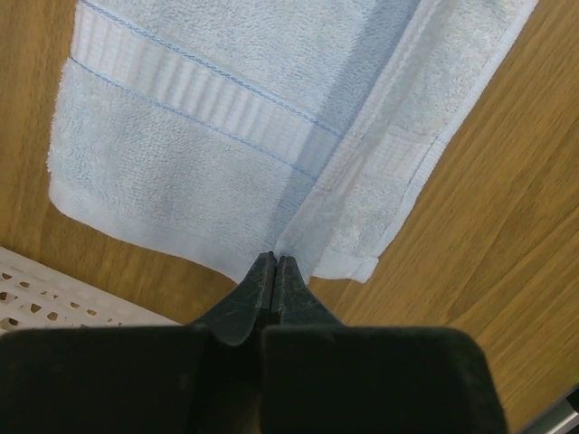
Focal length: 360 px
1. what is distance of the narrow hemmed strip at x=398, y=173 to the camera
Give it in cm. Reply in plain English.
The camera sees the narrow hemmed strip at x=398, y=173 at a depth of 16.5 centimeters.
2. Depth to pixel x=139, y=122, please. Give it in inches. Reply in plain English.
Pixel x=139, y=122 is at a depth of 6.1 inches.
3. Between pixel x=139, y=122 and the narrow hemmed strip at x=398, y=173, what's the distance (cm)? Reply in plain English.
The direct distance between pixel x=139, y=122 and the narrow hemmed strip at x=398, y=173 works out to 11.9 centimeters.
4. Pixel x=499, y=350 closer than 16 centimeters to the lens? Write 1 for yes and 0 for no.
0
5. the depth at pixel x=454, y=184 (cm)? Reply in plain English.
The distance between the lens and pixel x=454, y=184 is 17.0 centimeters.
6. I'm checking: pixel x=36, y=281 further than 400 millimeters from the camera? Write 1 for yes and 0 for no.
0
